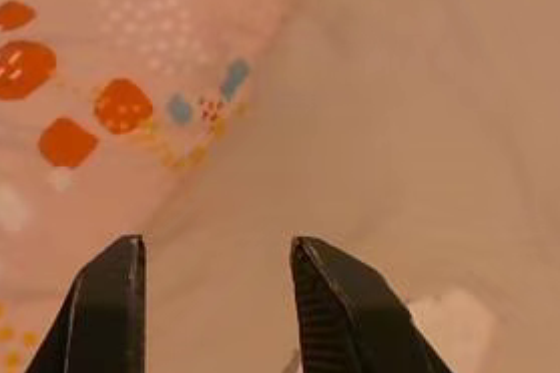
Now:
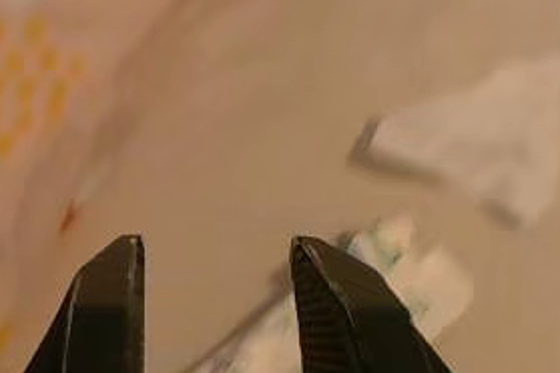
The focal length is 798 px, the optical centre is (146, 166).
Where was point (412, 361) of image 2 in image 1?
on the gripper
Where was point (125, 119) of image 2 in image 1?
hidden
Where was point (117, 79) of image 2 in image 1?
hidden
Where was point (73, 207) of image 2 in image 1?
out of view
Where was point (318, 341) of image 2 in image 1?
on the gripper
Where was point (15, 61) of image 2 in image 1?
out of view
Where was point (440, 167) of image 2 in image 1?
out of view
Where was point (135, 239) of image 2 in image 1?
on the gripper
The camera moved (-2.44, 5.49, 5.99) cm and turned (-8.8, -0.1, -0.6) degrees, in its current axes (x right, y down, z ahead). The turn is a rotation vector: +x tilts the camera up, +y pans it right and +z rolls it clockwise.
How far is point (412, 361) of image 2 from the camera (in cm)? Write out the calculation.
In image 1: it moves with the camera, so can't triangulate
Estimated depth ≈ 8.1 cm
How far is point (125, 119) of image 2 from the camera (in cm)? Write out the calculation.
In image 1: hidden, so can't triangulate
Estimated depth ≈ 32.3 cm
